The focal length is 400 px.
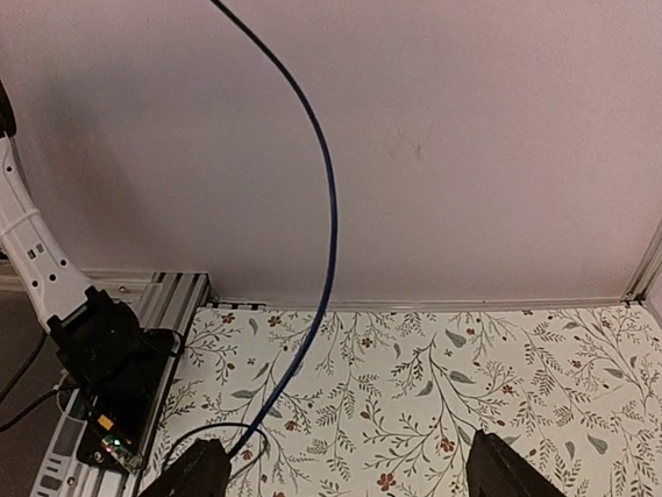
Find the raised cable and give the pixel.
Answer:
[333,199]

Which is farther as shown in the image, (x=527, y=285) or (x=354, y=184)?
(x=527, y=285)

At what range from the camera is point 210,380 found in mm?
434

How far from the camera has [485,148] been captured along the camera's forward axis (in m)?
0.444

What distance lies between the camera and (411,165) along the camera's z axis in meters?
0.468

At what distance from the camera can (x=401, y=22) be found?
0.366 m

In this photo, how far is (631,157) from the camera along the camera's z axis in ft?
1.394

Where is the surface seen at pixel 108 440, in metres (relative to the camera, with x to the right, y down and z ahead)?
(-0.234, 0.199, 0.338)

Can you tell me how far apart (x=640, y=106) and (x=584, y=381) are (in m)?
0.362

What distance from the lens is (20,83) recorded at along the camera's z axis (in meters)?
0.406

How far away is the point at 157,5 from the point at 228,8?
0.284 ft

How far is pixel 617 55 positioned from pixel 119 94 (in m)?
0.611

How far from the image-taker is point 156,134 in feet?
1.502

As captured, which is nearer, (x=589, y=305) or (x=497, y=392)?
(x=497, y=392)

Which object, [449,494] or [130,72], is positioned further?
[130,72]

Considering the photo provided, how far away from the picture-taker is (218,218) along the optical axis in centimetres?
52.9

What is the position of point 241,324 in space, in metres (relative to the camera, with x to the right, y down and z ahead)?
(-0.118, 0.099, 0.505)

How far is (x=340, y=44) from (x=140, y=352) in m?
0.419
